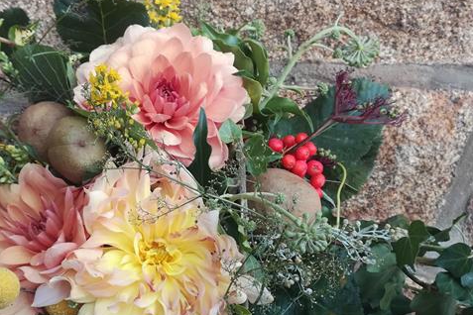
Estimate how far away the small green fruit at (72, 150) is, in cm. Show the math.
Edge pixels: (52, 126), (95, 175)
Actual size: about 5.1 cm
Apparent size = sqrt((95 - 52)^2 + (175 - 126)^2) = 65 px
Focal length: about 620 px
Distance from the camera = focal length * actual size / apparent size = 620 * 5.1 / 65 = 48.6 cm
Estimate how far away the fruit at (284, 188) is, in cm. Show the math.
Edge pixels: (256, 187), (318, 195)
Actual size: about 5.0 cm
Apparent size = sqrt((318 - 256)^2 + (195 - 187)^2) = 63 px
Distance from the camera = focal length * actual size / apparent size = 620 * 5.0 / 63 = 49.2 cm
